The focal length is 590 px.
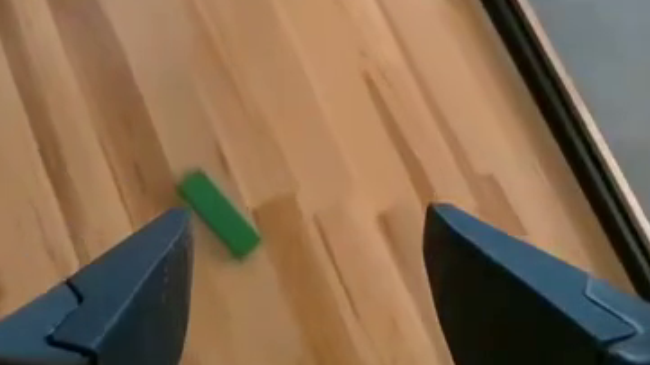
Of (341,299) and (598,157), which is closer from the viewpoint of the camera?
(341,299)

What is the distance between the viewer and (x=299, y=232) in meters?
0.468

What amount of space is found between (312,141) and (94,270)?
0.410m

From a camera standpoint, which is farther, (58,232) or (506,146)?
(506,146)

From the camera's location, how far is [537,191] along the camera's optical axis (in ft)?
1.730

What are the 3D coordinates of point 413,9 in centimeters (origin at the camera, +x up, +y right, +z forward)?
(15.7, 7.9, 52.9)

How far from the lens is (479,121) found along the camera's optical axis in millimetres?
526

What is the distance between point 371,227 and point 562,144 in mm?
193

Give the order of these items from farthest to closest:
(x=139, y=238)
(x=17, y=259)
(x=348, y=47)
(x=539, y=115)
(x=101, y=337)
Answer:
(x=539, y=115) → (x=348, y=47) → (x=17, y=259) → (x=139, y=238) → (x=101, y=337)

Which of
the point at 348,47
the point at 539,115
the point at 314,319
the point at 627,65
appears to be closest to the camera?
the point at 314,319

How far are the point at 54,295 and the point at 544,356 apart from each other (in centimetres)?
5.9

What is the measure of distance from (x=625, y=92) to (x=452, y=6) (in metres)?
1.328

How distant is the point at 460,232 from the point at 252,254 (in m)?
0.373

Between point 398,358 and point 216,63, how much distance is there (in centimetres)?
27.5

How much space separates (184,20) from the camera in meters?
0.473

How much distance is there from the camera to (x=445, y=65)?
1.730ft

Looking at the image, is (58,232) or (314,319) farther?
(314,319)

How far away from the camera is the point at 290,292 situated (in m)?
0.458

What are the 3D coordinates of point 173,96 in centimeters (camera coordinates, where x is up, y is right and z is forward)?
(7.0, -12.3, 46.0)

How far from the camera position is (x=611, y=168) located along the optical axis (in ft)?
1.750

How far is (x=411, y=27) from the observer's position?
52.6 cm

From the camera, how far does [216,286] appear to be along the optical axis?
0.445 m

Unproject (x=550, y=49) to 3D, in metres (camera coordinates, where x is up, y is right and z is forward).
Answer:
(0.122, 0.202, 0.544)
